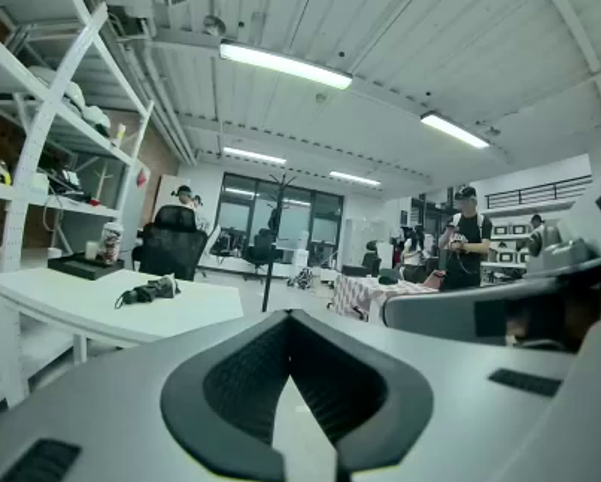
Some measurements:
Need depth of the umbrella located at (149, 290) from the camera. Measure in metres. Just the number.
0.65

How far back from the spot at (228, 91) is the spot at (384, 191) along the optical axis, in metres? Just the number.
2.81

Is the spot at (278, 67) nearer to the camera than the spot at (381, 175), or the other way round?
spot at (278, 67)

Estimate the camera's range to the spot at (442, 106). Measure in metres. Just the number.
2.34

